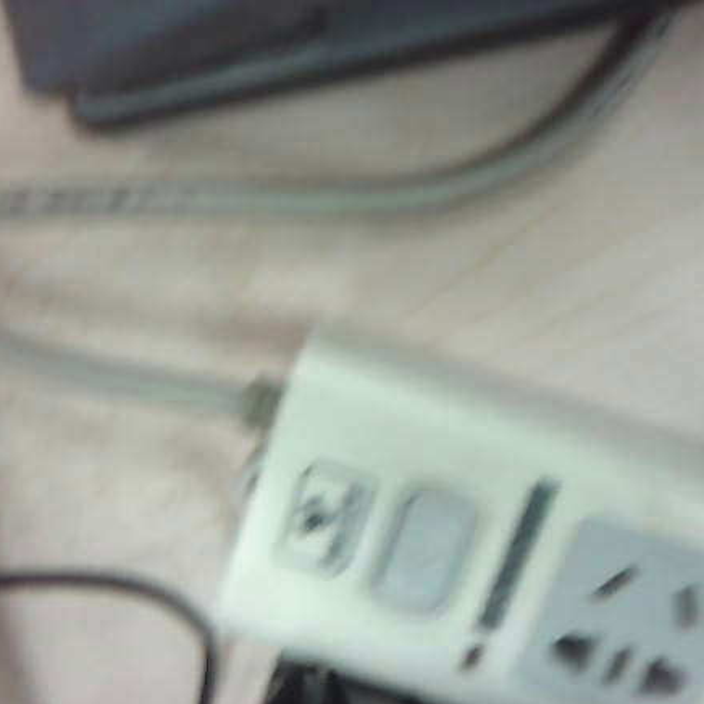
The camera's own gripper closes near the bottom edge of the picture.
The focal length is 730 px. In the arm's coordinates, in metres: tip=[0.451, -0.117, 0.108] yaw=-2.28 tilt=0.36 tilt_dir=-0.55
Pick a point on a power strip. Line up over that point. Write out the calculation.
Power strip: pixel (533, 583)
Spot straight below the gripper: (344, 576)
Gap right in the image ≈ 0.033 m
Gap up in the image ≈ 0.000 m
Image right, in the arm's axes = (cos(yaw), sin(yaw)) = (cos(-2.28), sin(-2.28)) = (-0.651, -0.759)
Image up, in the arm's axes = (-sin(yaw), cos(yaw)) = (0.759, -0.651)
Move = gap right · image right + gap up · image up = 0.033 · (-0.651, -0.759) + 0.000 · (0.759, -0.651) = (-0.021, -0.025) m
Target = tip + move = (0.451, -0.117) + (-0.021, -0.025) = (0.430, -0.142) m
Distance to move = √((-0.021)² + (-0.025)²) = 0.033 m
Lined up already (within 0.02 m)? 0.033 ≥ 0.02, so no
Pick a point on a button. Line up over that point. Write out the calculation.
Button: pixel (423, 551)
Spot straight below the gripper: (344, 576)
Gap right in the image ≈ 0.014 m
Gap up in the image ≈ 0.005 m
Image right, in the arm's axes = (cos(yaw), sin(yaw)) = (cos(-2.28), sin(-2.28)) = (-0.651, -0.759)
Image up, in the arm's axes = (-sin(yaw), cos(yaw)) = (0.759, -0.651)
Move = gap right · image right + gap up · image up = 0.014 · (-0.651, -0.759) + 0.005 · (0.759, -0.651) = (-0.005, -0.014) m
Target = tip + move = (0.451, -0.117) + (-0.005, -0.014) = (0.446, -0.131) m
Distance to move = √((-0.005)² + (-0.014)²) = 0.015 m
Lined up already (within 0.02 m)? 0.015 < 0.02, so yes
